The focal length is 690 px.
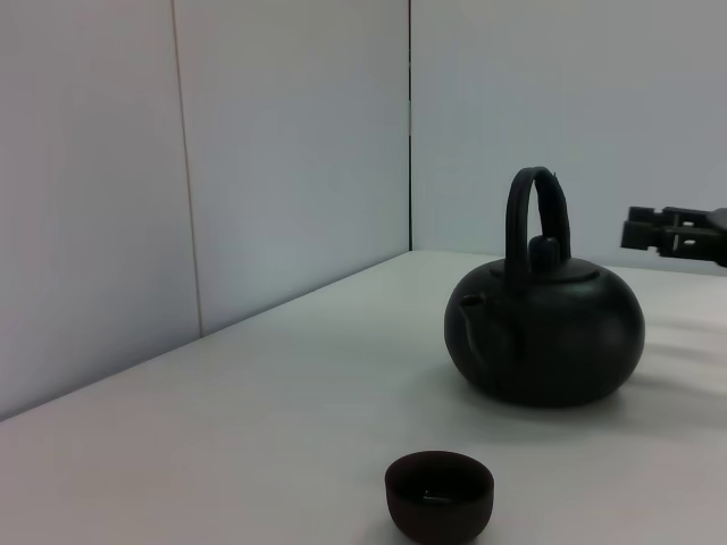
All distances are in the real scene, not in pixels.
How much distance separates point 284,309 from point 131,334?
17.9 centimetres

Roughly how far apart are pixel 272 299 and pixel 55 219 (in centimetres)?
26.6

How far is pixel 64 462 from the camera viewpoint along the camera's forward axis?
0.42m

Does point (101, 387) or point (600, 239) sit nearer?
point (101, 387)

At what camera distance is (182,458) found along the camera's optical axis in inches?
16.53

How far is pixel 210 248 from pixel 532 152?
0.44 meters

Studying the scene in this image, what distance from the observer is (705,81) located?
75.4cm

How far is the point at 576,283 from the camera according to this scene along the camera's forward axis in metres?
0.45

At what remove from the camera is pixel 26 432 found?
1.523 ft

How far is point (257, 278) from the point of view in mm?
705

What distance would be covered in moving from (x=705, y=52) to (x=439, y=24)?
0.31m

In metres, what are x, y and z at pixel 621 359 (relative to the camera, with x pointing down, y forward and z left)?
(0.055, 0.451, -0.172)

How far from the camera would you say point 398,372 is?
537mm

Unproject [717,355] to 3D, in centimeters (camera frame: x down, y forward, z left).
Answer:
(6.4, 55.0, -28.4)

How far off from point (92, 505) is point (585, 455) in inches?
10.90

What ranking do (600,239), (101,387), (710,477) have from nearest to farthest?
(710,477) → (101,387) → (600,239)

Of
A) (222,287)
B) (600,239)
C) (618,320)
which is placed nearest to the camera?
(618,320)

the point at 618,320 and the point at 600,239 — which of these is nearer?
the point at 618,320

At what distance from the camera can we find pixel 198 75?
60.0cm

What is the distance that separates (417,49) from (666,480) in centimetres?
66.6

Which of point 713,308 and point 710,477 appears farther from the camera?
point 713,308

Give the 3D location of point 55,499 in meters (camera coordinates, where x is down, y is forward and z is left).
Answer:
(0.123, 0.382, 0.164)

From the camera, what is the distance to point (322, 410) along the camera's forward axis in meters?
0.48
